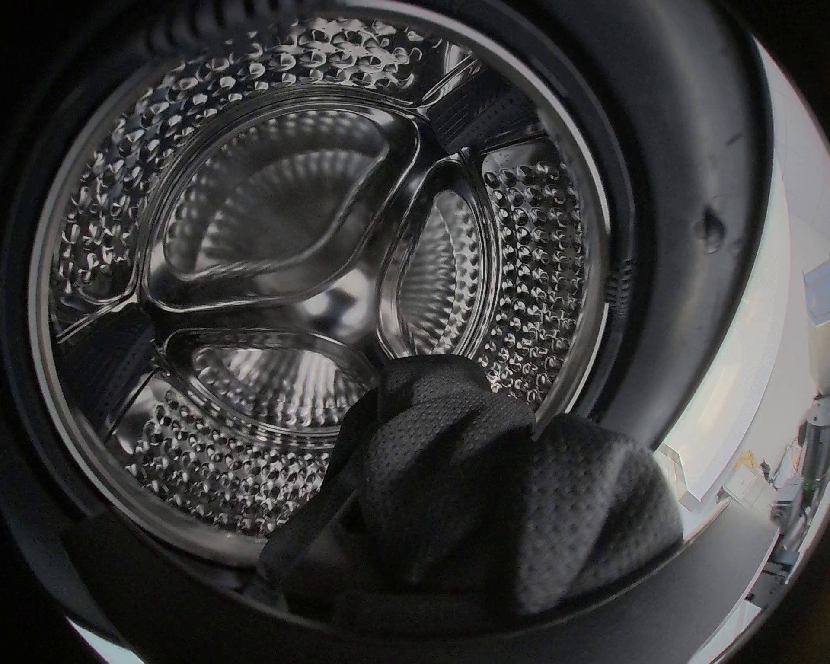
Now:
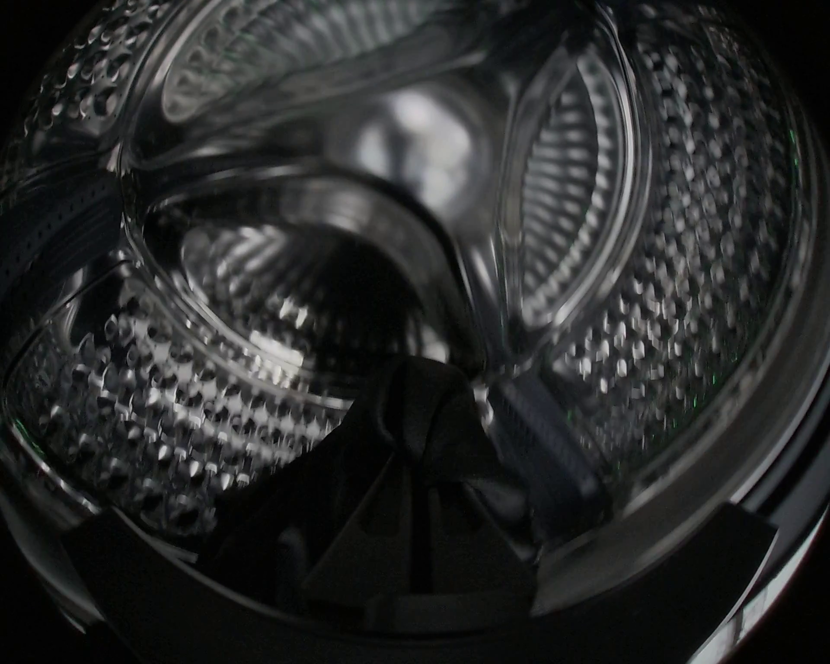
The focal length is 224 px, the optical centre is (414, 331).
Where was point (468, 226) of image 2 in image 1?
[366, 335]
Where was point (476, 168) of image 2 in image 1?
[364, 308]
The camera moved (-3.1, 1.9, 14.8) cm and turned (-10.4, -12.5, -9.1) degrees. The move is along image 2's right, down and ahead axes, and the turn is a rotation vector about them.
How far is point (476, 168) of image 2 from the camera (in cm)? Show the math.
Same point in image 1: (364, 308)
Lens distortion: too large to triangulate
Estimated depth ≈ 11.5 cm
